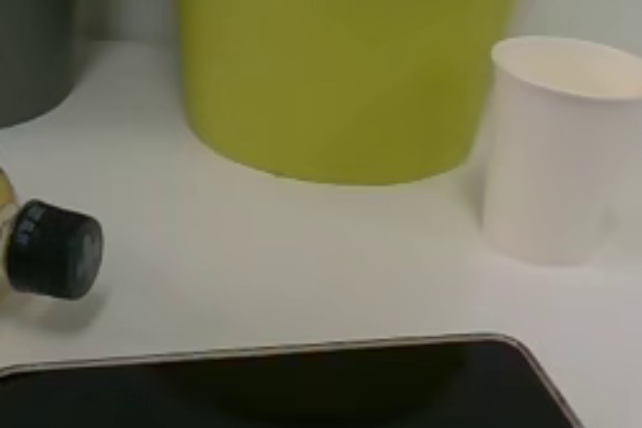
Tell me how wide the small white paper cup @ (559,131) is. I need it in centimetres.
5.7 centimetres
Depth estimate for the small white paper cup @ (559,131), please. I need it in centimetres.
39.5 centimetres
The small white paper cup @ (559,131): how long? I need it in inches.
3.8 inches
